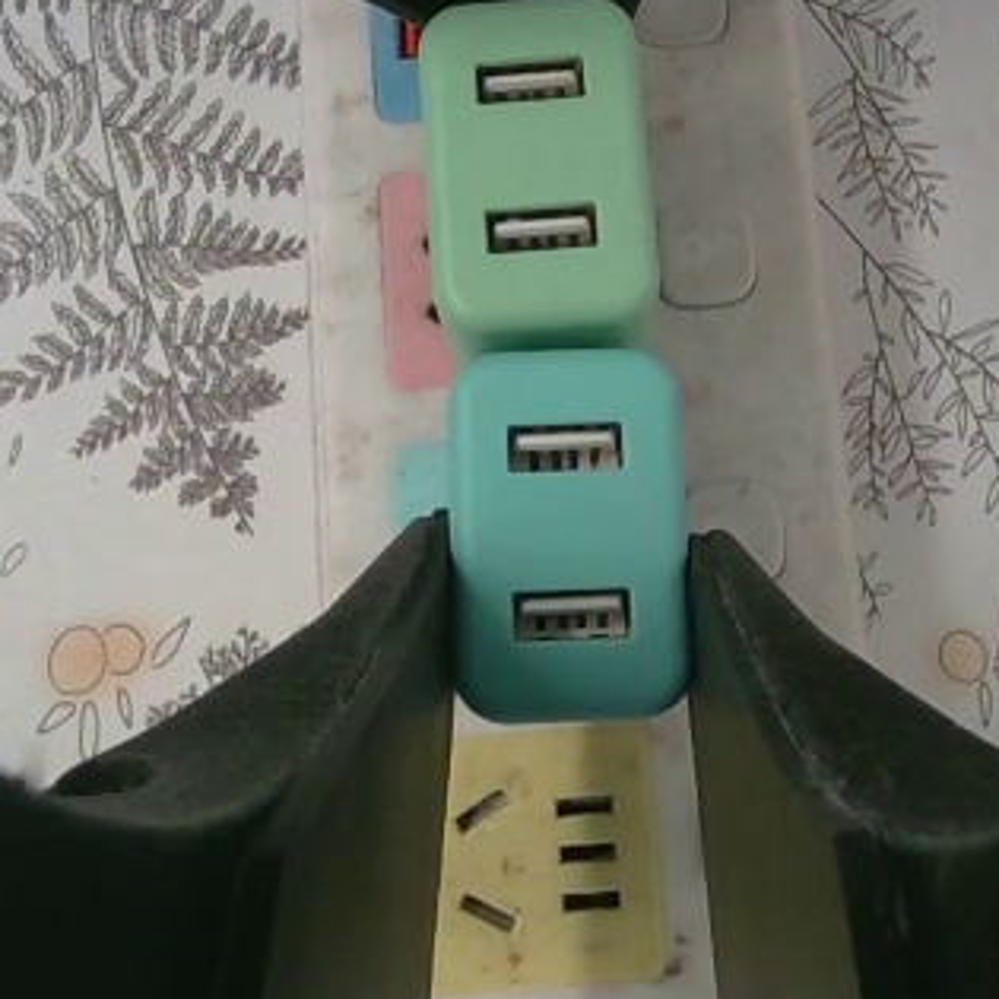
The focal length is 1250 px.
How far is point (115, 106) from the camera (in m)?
0.223
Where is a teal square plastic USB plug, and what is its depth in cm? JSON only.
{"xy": [569, 537], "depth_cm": 13.2}
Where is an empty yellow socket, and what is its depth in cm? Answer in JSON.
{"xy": [559, 861], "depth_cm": 17.1}
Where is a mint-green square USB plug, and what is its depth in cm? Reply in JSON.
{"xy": [537, 163], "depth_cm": 14.0}
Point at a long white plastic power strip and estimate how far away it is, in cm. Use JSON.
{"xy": [769, 401], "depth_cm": 18.3}
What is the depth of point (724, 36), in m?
0.193
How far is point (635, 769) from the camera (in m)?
0.172
